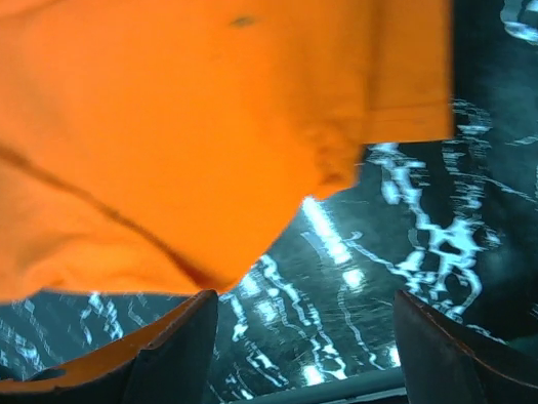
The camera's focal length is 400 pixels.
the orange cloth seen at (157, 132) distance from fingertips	7.5 inches.
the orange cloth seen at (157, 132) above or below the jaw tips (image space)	Above.
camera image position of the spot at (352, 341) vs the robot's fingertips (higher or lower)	Lower.
